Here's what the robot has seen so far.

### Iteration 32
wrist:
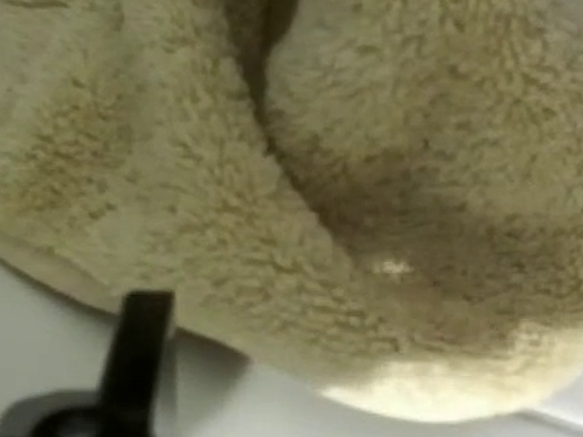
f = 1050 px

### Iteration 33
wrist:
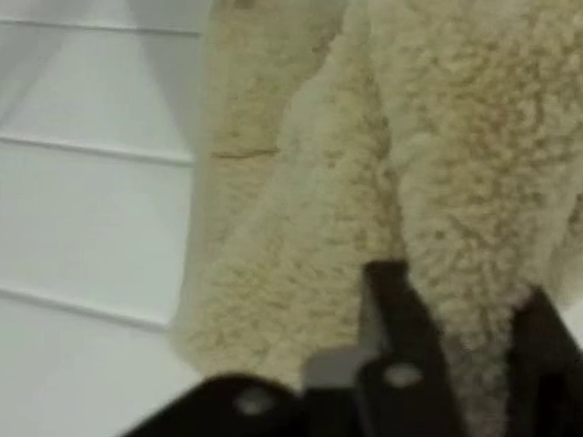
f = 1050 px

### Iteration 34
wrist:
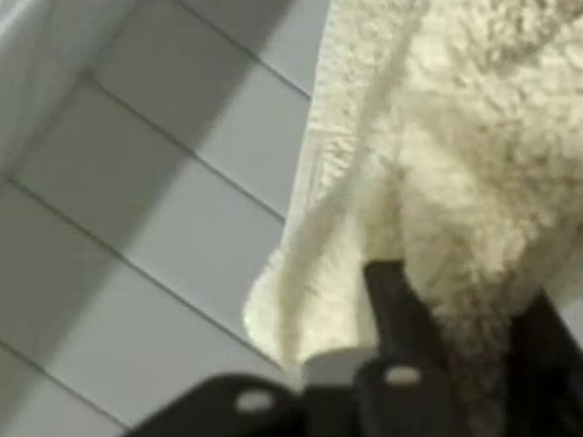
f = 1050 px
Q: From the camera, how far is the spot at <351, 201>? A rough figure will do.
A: 7 inches
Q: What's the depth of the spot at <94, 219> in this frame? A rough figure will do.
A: 22 inches
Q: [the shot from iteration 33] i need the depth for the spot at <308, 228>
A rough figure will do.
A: 7 inches
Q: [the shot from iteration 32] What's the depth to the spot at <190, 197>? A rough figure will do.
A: 8 inches
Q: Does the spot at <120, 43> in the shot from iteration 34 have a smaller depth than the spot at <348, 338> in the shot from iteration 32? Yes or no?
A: no
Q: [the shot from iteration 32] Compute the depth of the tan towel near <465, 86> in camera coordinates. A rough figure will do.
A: 7 inches
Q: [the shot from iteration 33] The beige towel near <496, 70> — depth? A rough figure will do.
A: 6 inches
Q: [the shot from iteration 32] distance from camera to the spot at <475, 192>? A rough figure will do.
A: 8 inches
